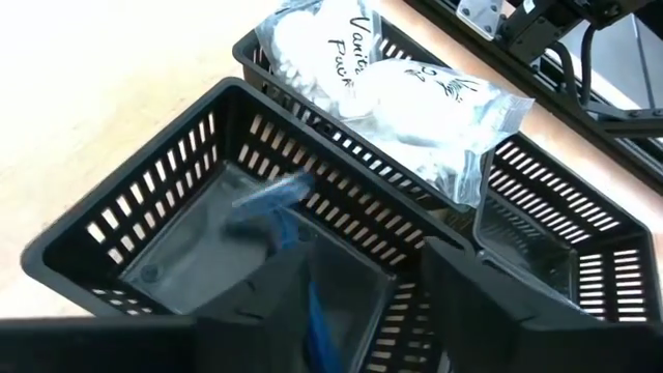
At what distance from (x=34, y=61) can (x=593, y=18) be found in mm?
430

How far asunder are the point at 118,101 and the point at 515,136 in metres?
0.258

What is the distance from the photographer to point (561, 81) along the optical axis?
1.231ft

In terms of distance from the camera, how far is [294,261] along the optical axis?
3.36 inches

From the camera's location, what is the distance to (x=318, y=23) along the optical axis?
19.7cm

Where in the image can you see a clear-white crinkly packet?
(414, 114)

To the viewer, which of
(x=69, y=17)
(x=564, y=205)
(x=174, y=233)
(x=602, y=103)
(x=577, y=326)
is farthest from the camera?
(x=602, y=103)

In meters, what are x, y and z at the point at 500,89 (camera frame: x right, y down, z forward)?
(0.103, -0.062, 0.207)

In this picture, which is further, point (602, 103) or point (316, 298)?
point (602, 103)

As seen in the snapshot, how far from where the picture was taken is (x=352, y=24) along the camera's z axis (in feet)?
0.691

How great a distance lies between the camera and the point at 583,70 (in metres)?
0.362

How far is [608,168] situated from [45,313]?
504 mm

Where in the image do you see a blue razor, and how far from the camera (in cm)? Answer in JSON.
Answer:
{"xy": [271, 203], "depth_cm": 18.2}

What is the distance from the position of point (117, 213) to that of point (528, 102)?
8.78 inches

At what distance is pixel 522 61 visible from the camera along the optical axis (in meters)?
0.363

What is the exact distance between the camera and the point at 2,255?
14.1cm

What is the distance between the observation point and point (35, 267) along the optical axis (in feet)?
0.329

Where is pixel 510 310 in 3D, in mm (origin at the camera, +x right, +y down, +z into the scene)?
(33, 22, 62)

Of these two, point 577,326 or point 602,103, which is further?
point 602,103
